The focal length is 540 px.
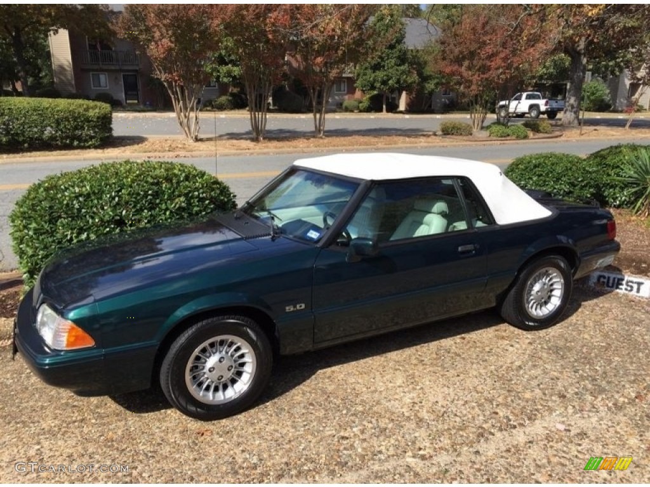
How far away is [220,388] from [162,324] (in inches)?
22.8

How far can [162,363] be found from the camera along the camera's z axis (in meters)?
3.10

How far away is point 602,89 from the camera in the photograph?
47.7 metres

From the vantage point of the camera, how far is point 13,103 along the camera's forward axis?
51.4ft

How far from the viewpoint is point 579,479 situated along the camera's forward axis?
281 cm

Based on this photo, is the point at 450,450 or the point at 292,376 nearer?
the point at 450,450

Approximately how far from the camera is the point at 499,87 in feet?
73.3

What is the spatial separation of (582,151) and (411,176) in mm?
17433

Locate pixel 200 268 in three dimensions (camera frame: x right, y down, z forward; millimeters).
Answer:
(-738, 148, 3182)

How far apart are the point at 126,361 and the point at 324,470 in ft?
4.03

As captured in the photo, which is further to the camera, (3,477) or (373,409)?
(373,409)

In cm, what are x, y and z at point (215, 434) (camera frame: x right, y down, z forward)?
(-64, 112, 314)

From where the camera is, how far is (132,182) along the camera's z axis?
16.0 ft

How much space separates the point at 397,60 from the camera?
40812 mm

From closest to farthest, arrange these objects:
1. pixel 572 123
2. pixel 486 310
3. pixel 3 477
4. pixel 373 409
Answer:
pixel 3 477 < pixel 373 409 < pixel 486 310 < pixel 572 123

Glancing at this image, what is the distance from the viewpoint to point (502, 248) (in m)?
4.13

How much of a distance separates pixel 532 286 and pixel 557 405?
121 centimetres

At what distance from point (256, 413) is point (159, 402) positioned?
0.64 m

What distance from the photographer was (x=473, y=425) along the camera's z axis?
3.25 m

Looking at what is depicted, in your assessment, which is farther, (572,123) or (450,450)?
(572,123)

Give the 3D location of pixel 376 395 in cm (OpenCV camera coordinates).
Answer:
(34, 101, 355)

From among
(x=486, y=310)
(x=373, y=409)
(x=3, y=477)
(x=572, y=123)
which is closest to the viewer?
(x=3, y=477)

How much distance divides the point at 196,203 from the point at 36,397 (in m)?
2.19
